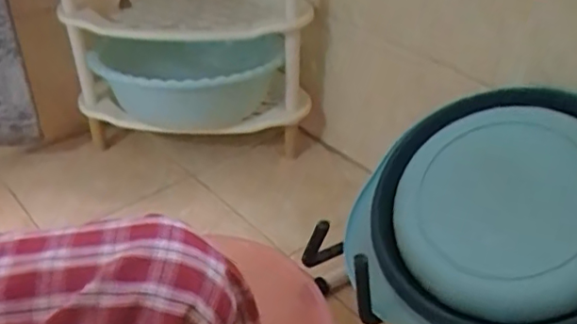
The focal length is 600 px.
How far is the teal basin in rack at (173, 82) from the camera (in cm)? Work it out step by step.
Edges: (87, 66), (283, 62)
Actual span ~ 37.8 cm
Apparent span = sqrt((283 - 87)**2 + (66 - 62)**2) = 196 px
Distance from the camera = focal length * actual span / apparent span = 600 * 37.8 / 196 = 115.7 cm
